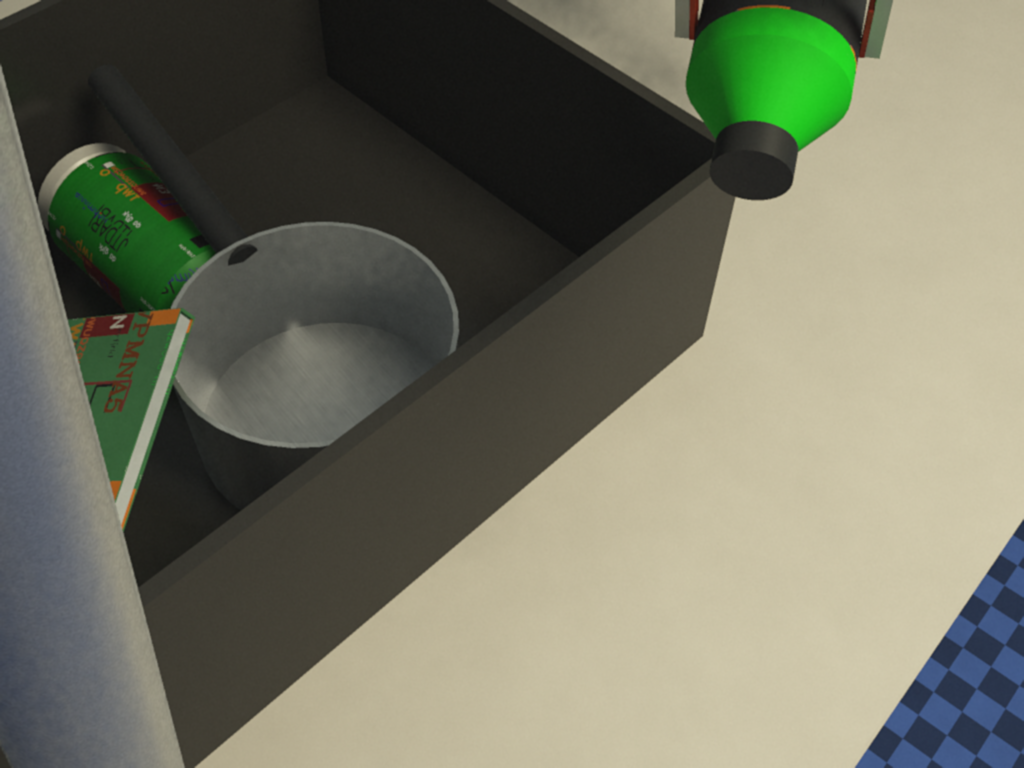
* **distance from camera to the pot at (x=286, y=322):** 800 mm
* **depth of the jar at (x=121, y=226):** 761 mm
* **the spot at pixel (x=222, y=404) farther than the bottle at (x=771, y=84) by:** 349 mm
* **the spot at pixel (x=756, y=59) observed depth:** 420 mm
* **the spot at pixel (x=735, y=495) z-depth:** 746 mm
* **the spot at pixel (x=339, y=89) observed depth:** 969 mm
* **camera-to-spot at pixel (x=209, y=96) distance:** 898 mm
